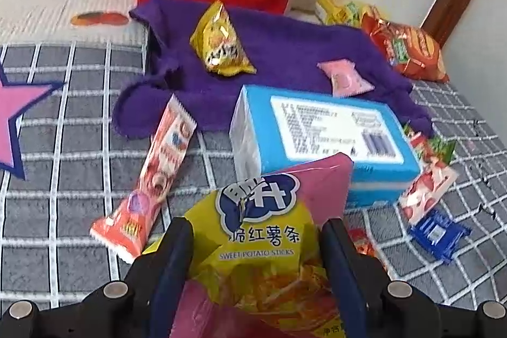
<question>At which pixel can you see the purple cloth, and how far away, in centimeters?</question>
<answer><278, 52>, 43.7 centimeters</answer>
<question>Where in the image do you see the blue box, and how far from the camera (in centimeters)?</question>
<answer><322, 138>, 25.3 centimeters</answer>
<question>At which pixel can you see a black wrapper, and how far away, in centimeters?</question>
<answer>not in this picture</answer>
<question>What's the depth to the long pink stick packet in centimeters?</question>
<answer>22.1</answer>
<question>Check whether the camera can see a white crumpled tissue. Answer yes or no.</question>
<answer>no</answer>
